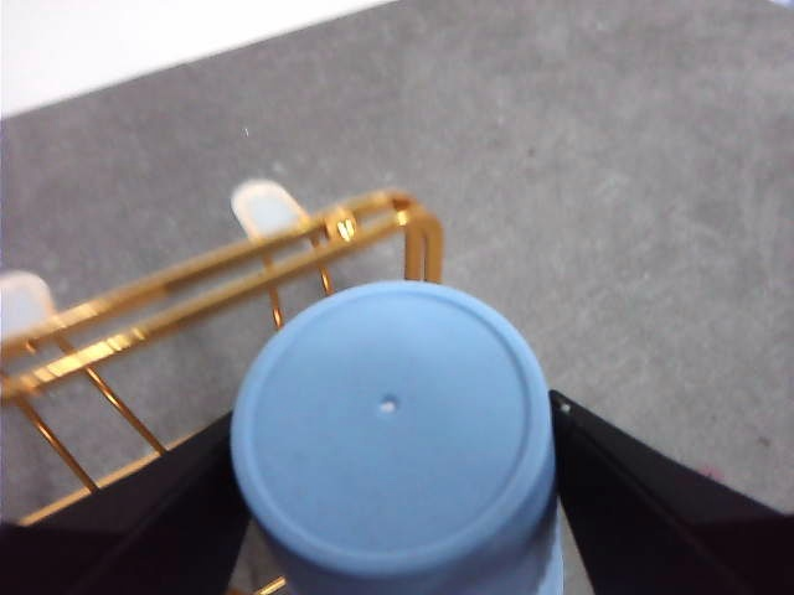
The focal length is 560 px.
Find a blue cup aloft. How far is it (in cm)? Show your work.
Location: (392, 446)
Opposite edges: (232, 438), (551, 438)
Span in pixels = 551 - 232 = 319 px
Physical span ≈ 5.4 cm
Distance from the camera = focal length * physical span / span in pixels = 560 * 5.4 / 319 = 9.5 cm
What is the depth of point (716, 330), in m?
0.340
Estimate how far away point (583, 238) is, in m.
0.390
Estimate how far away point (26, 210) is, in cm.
41.2
